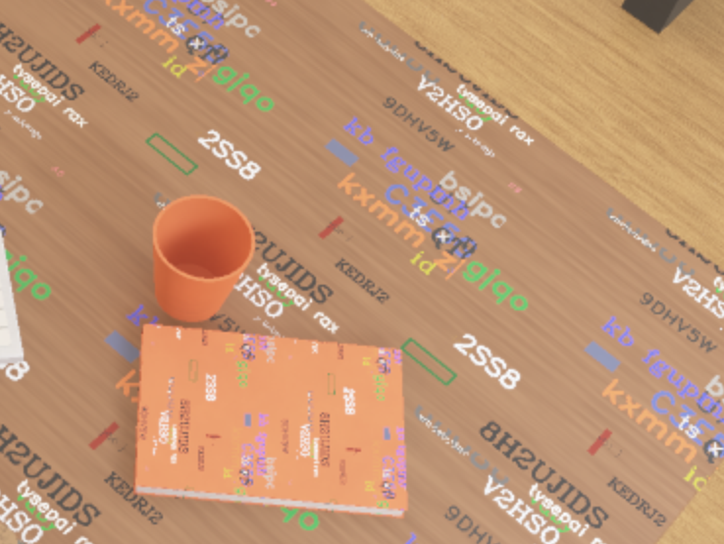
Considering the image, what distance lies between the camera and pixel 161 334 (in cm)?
150.3

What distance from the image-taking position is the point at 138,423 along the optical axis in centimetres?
146.8

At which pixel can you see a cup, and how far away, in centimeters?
(203, 252), 155.1 centimeters

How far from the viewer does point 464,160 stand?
5.589 ft

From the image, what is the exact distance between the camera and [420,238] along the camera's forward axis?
1.64 metres
